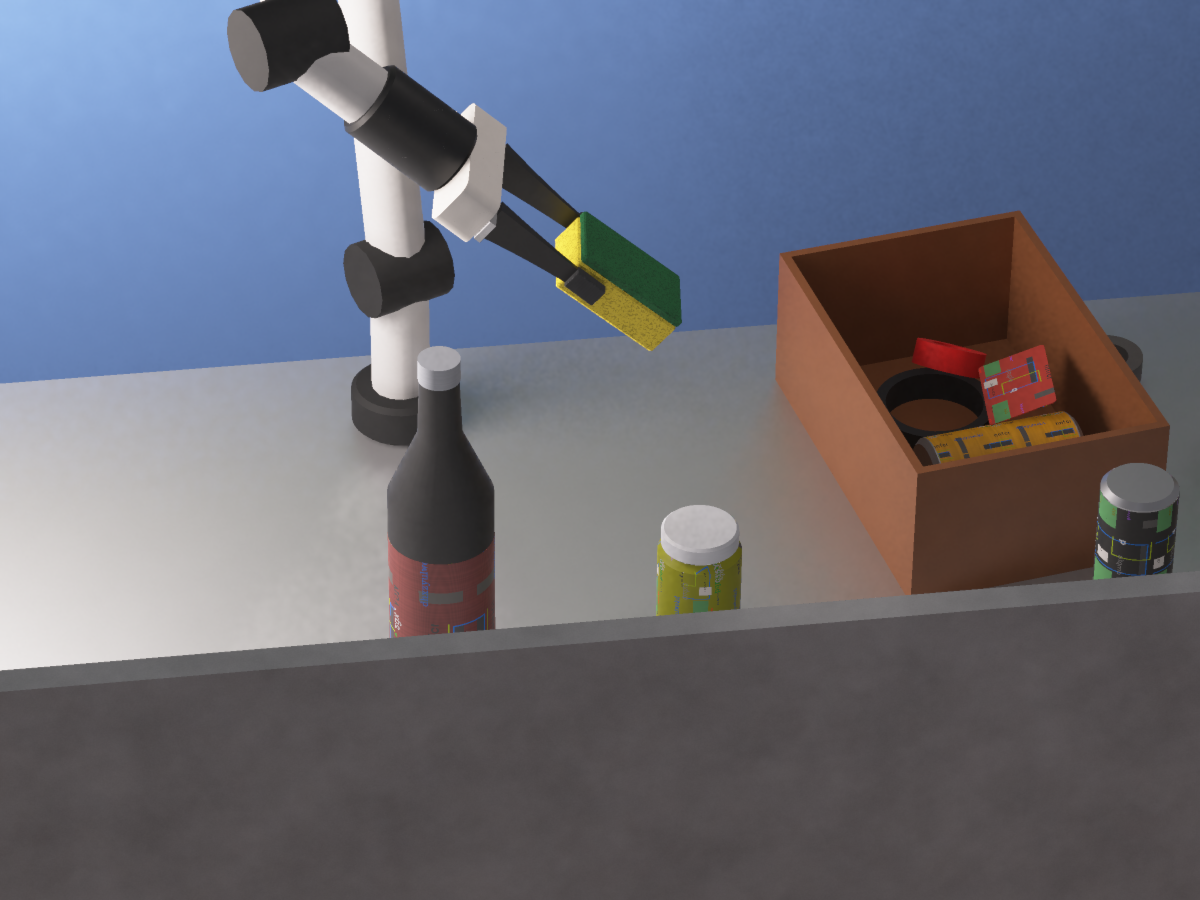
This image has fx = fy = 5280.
**What distance separates the card at (1017, 385) from the camera? Round it.**
Roughly 403 cm.

**How much further away from here is the point at (323, 110) than the bottle at (440, 516)? Round it.**
Roughly 74 cm.

**Who's closer to the camera, the sponge at (626, 280) or the point at (522, 142)?**
The sponge at (626, 280).

**At what distance from the camera does the point at (343, 291) appear? Round it.**
Roughly 455 cm.

**What's the camera depth reading for the point at (860, 491)? Round it.**
Roughly 400 cm.

**Report the depth value at the point at (902, 300). Round it.**
Roughly 414 cm.

**What's the depth to the point at (979, 254)? Round it.**
Roughly 414 cm.

